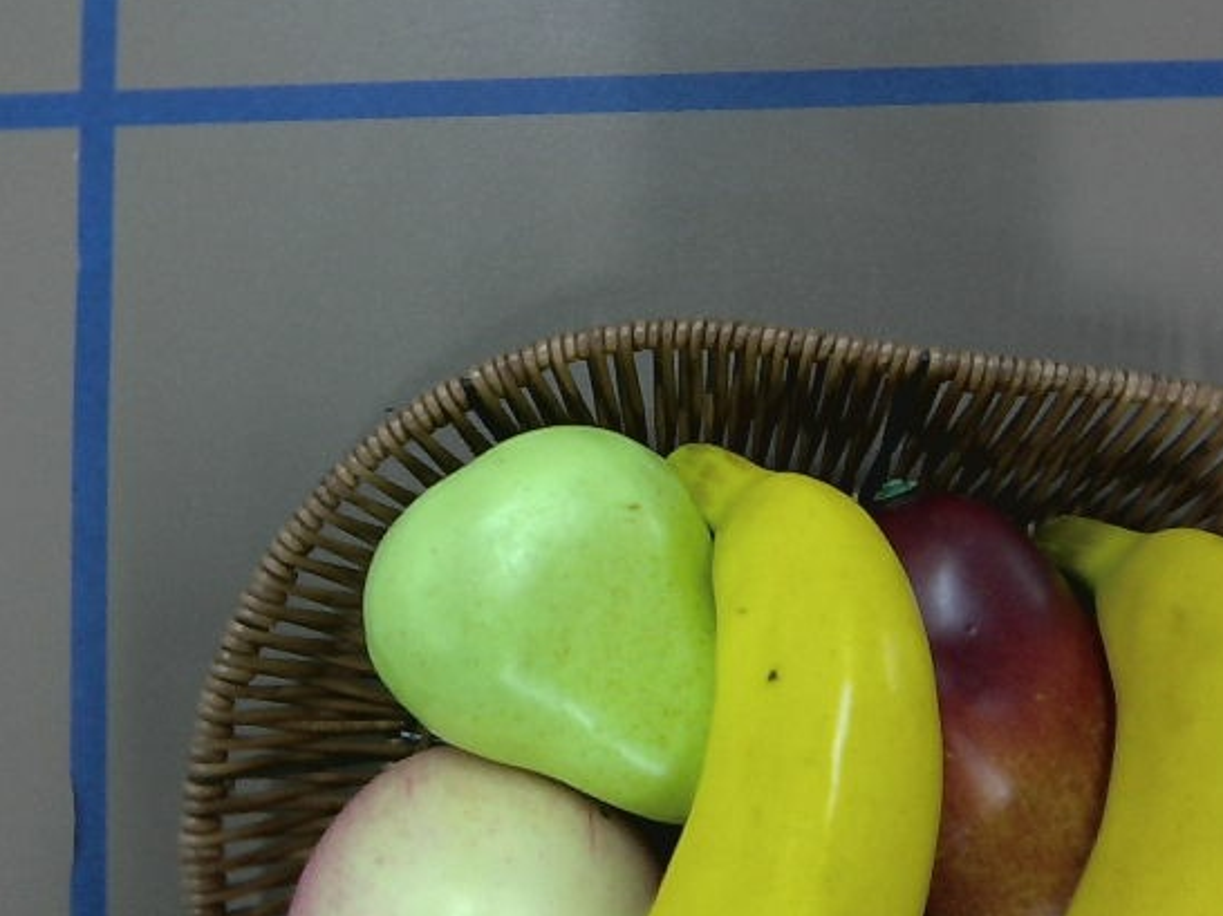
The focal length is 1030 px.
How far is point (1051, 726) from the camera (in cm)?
20.1
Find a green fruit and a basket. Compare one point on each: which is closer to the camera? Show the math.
Green fruit: pixel (540, 623), depth ≈ 19.9 cm
Basket: pixel (1038, 437), depth ≈ 24.4 cm
Depths: 19.9 < 24.4
Answer: green fruit
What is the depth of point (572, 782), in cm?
21.0
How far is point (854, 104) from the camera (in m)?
0.28
